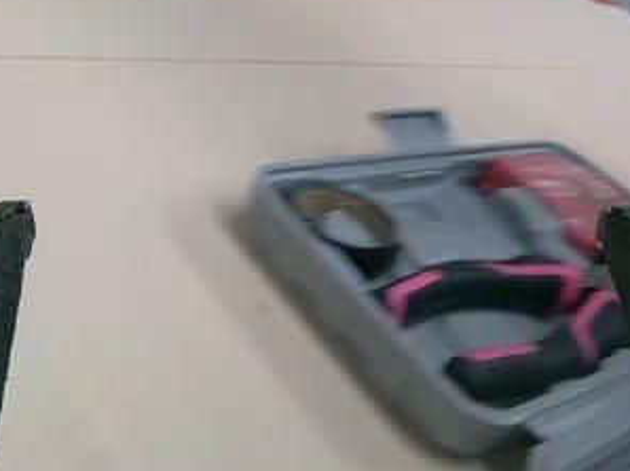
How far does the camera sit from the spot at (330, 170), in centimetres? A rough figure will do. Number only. 32
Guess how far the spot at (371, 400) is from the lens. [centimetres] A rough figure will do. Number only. 24
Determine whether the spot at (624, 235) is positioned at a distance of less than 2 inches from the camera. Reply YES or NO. NO.
